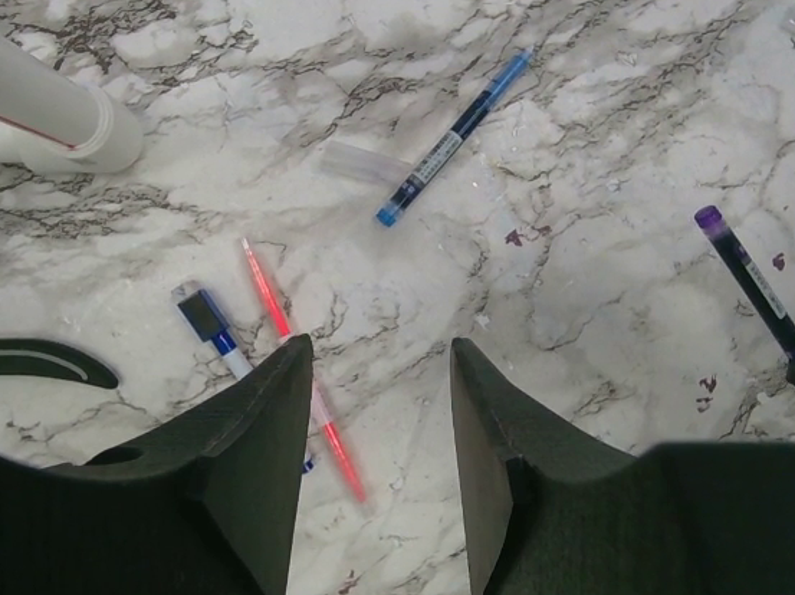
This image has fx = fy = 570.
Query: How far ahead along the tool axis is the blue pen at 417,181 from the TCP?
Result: Looks like 13.7 centimetres.
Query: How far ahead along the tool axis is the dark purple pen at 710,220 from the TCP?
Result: Looks like 8.3 centimetres.
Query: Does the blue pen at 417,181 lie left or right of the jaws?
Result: Right, that's it.
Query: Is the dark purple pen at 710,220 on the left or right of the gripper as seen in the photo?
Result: Right, I think.
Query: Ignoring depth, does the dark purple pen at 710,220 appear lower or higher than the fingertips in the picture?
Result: In the picture, the dark purple pen at 710,220 appears higher than the fingertips.
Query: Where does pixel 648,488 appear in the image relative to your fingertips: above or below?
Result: In the image, pixel 648,488 is below the fingertips.
